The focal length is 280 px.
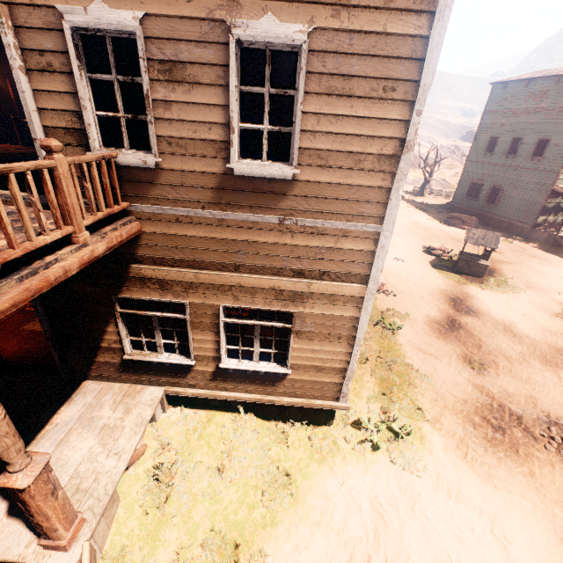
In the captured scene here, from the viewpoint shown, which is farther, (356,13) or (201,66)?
(201,66)

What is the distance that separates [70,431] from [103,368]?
1.25 m

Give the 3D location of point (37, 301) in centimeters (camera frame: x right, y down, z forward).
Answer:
(-457, 37, 527)

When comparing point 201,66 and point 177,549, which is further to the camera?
point 177,549

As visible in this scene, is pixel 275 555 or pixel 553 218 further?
pixel 553 218

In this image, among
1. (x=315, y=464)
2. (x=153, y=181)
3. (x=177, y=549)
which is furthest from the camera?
(x=315, y=464)

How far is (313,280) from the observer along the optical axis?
4.89m

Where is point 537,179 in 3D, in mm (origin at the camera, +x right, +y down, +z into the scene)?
(19688, -7896, 21688)

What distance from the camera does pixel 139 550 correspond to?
4551 mm

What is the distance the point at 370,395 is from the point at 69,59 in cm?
886

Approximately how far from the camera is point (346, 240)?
4516mm

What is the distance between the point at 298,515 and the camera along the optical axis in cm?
522

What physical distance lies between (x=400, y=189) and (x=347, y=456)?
5667mm

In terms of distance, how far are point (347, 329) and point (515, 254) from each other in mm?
20075

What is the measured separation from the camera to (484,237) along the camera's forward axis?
1475 centimetres

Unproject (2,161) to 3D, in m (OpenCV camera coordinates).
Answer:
(-7.41, -3.19, 7.47)

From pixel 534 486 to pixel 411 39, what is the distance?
8608 millimetres

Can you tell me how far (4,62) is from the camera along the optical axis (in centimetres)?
1171

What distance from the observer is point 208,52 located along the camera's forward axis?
3469 millimetres

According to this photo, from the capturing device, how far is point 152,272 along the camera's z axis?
495 cm

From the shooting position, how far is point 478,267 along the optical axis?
49.8ft

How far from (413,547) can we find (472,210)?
1149 inches

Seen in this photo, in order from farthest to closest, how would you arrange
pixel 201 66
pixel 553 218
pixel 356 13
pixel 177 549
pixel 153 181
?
1. pixel 553 218
2. pixel 177 549
3. pixel 153 181
4. pixel 201 66
5. pixel 356 13
